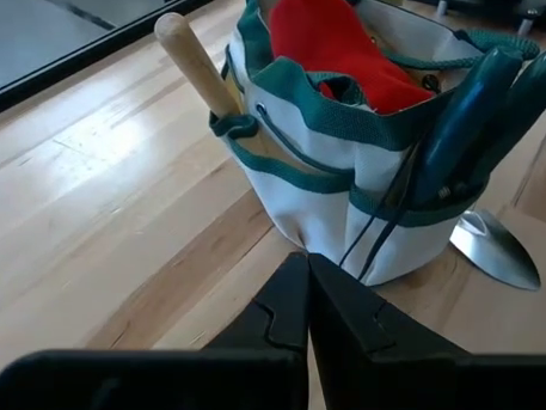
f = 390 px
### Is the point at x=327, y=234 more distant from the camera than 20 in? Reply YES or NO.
NO

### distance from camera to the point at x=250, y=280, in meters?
It's roughly 0.291 m from the lens.

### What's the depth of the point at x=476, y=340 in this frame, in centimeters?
Looks like 25.5 cm.

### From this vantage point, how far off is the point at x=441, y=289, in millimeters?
About 278 mm.

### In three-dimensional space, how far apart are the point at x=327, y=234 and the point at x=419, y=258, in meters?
About 0.063 m apart.

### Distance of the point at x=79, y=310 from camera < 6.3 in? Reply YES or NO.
NO

